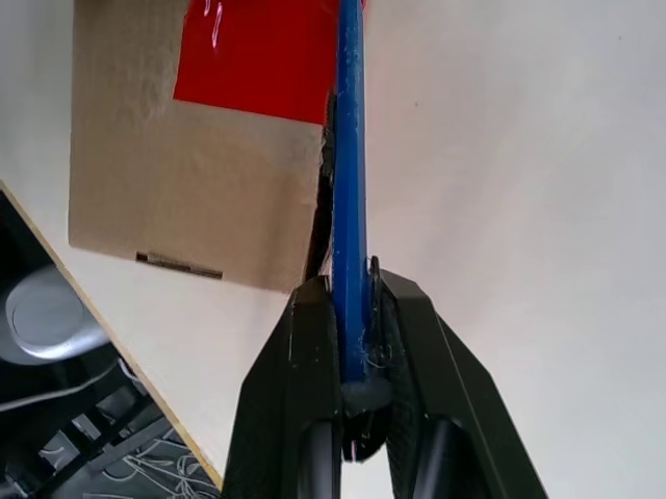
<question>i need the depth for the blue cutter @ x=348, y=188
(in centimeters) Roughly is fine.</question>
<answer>9 cm</answer>
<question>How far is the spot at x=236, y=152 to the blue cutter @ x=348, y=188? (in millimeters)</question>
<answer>60 mm</answer>
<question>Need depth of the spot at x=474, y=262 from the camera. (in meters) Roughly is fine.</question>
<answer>0.21 m</answer>
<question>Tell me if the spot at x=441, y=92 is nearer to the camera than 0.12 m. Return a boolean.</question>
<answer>false</answer>
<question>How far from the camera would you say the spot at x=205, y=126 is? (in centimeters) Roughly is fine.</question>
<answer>13 cm</answer>
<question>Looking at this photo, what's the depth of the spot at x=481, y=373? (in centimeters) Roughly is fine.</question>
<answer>7 cm</answer>
